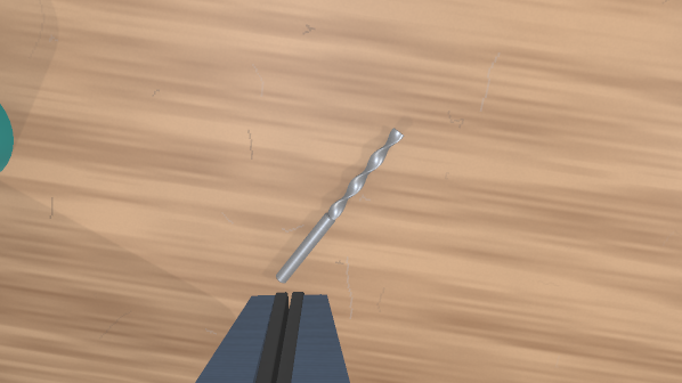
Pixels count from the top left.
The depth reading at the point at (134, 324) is 20.0 centimetres.
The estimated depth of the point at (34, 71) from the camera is 17.7 centimetres.
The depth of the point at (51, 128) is 18.2 centimetres.
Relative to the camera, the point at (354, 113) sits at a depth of 17.6 centimetres.
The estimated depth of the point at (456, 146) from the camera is 17.7 centimetres.
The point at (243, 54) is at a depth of 17.2 centimetres.
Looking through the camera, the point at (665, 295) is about 18.7 centimetres away.
